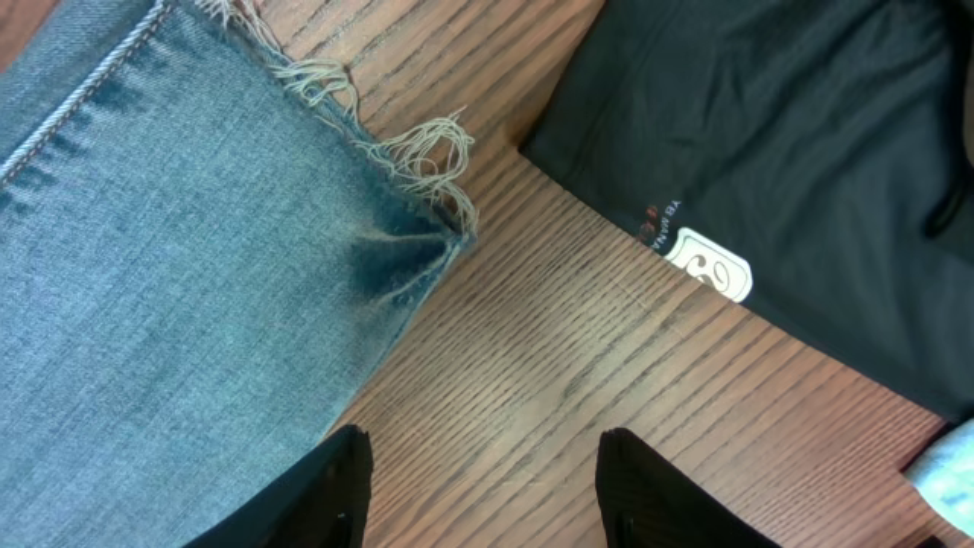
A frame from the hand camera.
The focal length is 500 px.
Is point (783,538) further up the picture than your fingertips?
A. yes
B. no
B. no

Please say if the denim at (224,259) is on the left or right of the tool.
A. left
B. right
A. left

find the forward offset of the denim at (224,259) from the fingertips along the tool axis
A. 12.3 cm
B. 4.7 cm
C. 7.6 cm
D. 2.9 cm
C. 7.6 cm

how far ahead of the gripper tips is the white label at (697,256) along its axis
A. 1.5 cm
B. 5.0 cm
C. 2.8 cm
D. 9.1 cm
D. 9.1 cm

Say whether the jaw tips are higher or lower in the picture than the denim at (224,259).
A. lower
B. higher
A. lower

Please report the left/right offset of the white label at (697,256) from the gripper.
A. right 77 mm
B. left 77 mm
A. right 77 mm

